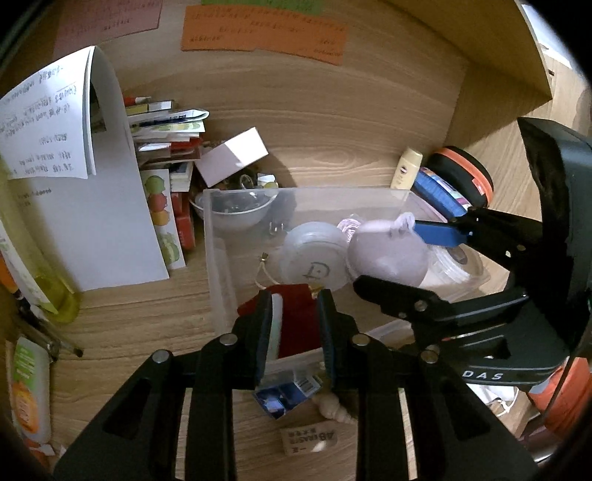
Q1. When you look at this picture and think about how far things are from the camera, which would you say is nearer, the spot at pixel 448,108 or the spot at pixel 394,57?
A1. spot at pixel 394,57

Q2. When you look at this picture and think about how far things are from the camera, which would you say is nearer, the spot at pixel 380,111 or the spot at pixel 160,261?
A2. spot at pixel 160,261

Q3. When you look at this picture and think about how far things are from the camera, which would you say is nearer, the spot at pixel 270,145 or the spot at pixel 138,79?
A3. spot at pixel 138,79

Q4. Estimate the camera's range to the spot at pixel 286,222. In centimeters, please.
A4. 25.1

